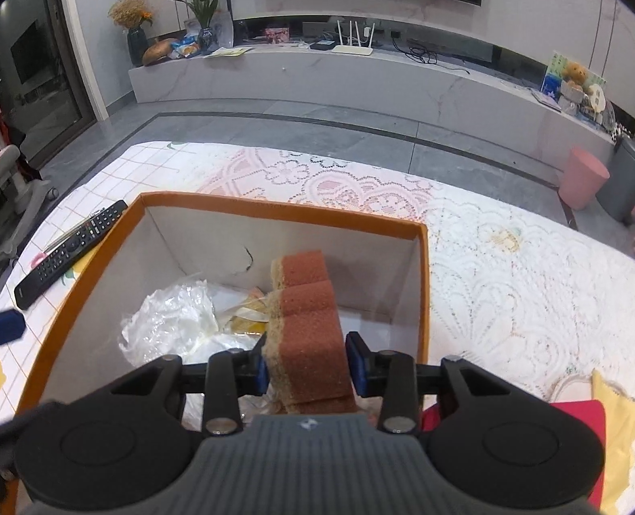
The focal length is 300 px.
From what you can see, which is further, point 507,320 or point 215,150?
point 215,150

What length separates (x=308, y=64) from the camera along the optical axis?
131.6cm

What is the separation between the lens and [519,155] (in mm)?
1218

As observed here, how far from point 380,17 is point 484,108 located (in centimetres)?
70.8

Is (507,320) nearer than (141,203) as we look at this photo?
No

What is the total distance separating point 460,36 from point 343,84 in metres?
0.723

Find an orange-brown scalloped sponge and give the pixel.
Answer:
[308, 317]

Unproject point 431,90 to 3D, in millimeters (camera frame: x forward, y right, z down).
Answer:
(1210, 542, -794)

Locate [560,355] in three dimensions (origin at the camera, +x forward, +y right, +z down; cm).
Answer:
(22.6, 25.4, 9.8)

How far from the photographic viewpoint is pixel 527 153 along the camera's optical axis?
1.209 metres

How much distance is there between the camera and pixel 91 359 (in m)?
0.166

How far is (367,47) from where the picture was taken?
127.3 cm

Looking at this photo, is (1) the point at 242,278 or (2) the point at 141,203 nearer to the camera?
(2) the point at 141,203

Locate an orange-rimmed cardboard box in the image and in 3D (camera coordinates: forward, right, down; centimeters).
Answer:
[276, 205], at (19.1, -2.6, -3.4)

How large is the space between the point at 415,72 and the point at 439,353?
1375 millimetres

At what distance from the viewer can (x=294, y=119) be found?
137.0 centimetres

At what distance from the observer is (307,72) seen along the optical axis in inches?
53.28

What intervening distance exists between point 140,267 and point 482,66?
1.769m

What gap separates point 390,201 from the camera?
36.1 cm
